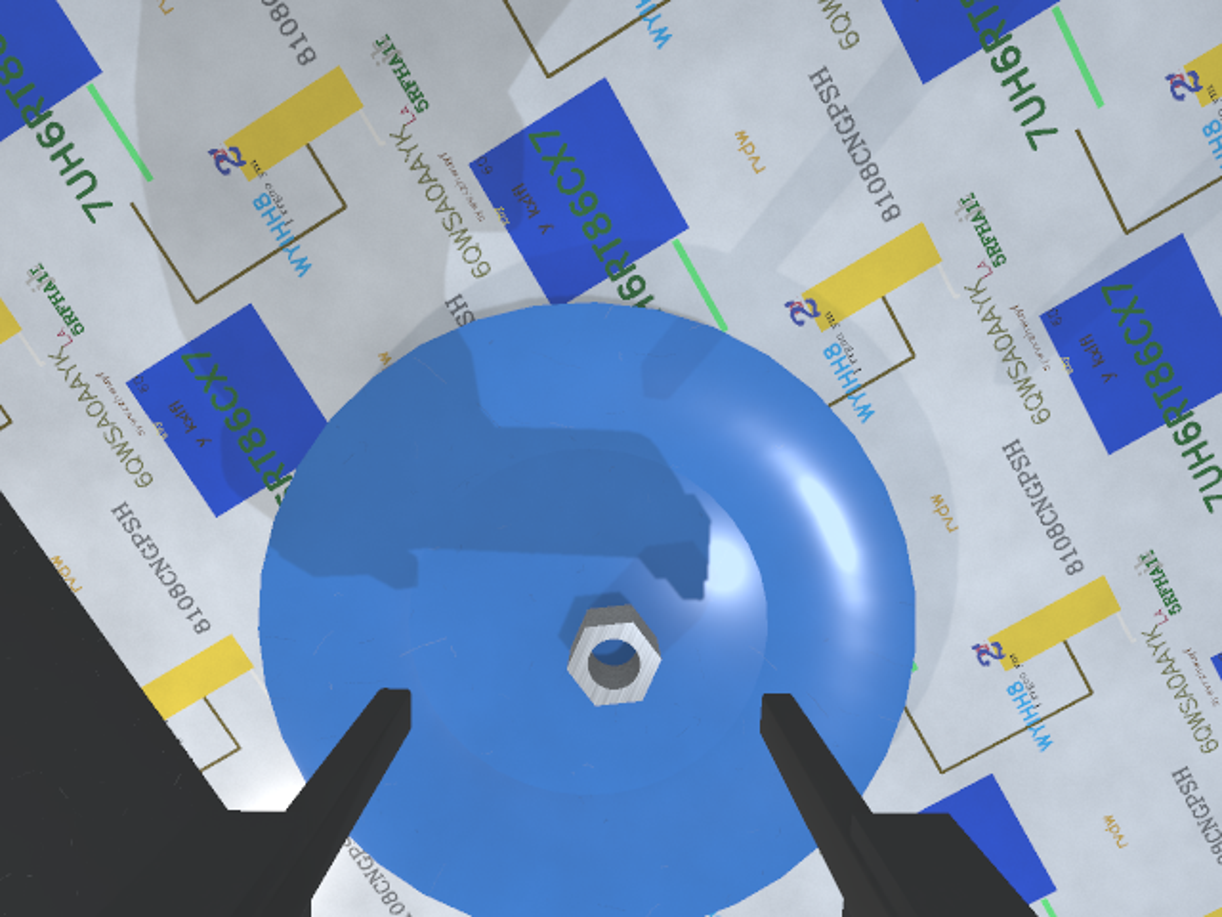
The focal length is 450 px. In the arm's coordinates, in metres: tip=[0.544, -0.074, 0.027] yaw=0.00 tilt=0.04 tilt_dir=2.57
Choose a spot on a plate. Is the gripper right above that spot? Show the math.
Plate: pixel (554, 524)
Where the gripper would land: (594, 641)
Error right in the picture ≈ -0.018 m
Error up in the picture ≈ 0.041 m
Picture right, in the arm's axes = (cos(yaw), sin(yaw)) = (cos(0.00), sin(0.00)) = (1.000, 0.000)
Picture up, in the arm's axes = (-sin(yaw), cos(yaw)) = (0.000, 1.000)
Move = error right × picture right + error up × picture up = -0.018 × (1.000, 0.000) + 0.041 × (0.000, 1.000) = (-0.018, 0.041) m
Target = tip + move = (0.544, -0.074) + (-0.018, 0.041) = (0.526, -0.033) m
Distance to move = √((-0.018)² + 0.041²) = 0.045 m
Lined up (within 0.02 m)? 0.045 ≥ 0.02, so no
